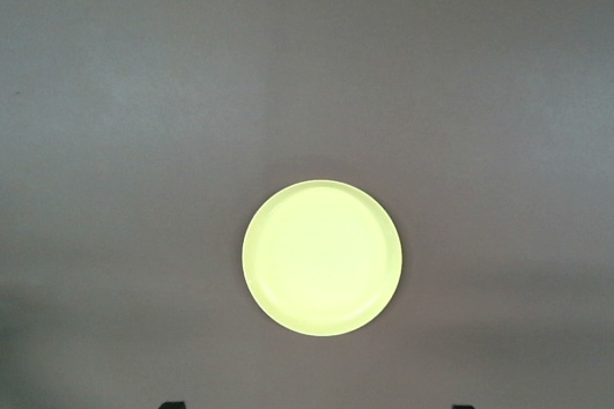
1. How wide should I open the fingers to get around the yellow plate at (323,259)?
It measures about 18.5 cm.
